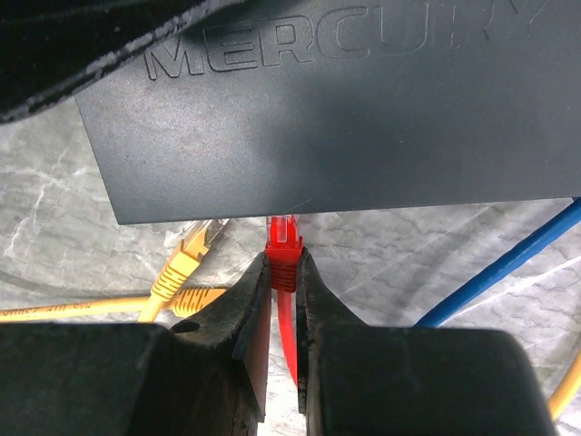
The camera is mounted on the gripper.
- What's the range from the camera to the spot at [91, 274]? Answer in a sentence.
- The depth of the spot at [91, 274] is 0.164 m.
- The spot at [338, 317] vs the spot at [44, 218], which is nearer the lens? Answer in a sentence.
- Of the spot at [338, 317] and the spot at [44, 218], the one in front from the camera's view is the spot at [338, 317].
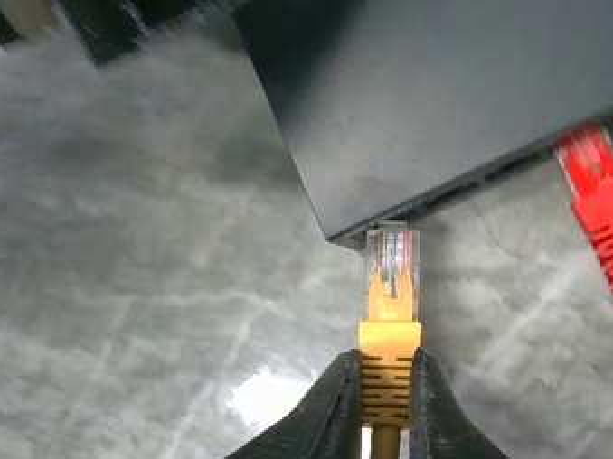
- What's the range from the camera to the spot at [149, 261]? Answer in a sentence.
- The depth of the spot at [149, 261] is 0.191 m.
